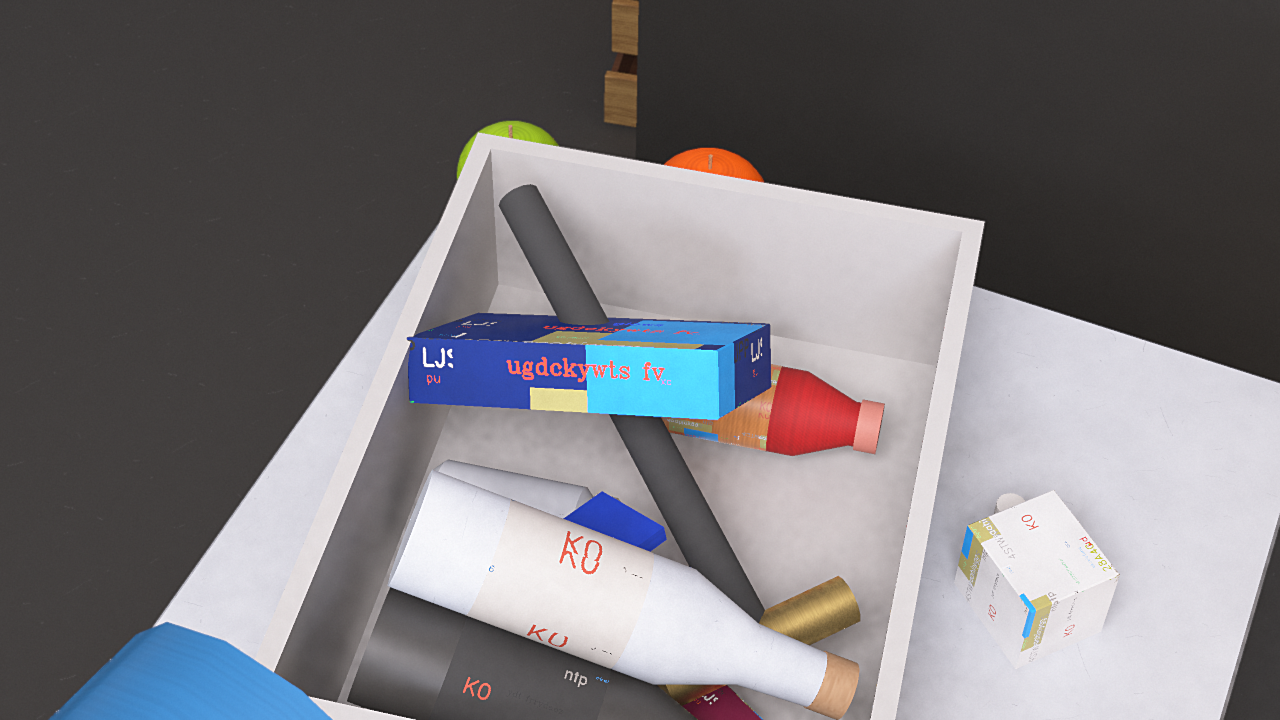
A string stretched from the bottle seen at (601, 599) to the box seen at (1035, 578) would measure 10 inches.
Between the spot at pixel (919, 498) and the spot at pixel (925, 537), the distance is 1 inch.
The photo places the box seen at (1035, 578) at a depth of 43 inches.
